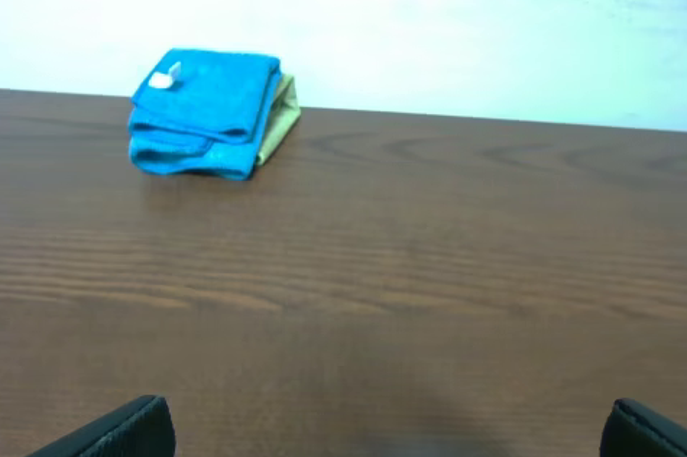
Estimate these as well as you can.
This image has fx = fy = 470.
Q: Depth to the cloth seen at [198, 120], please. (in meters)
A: 0.431 meters.
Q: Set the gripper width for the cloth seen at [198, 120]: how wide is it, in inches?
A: 4.7 inches.
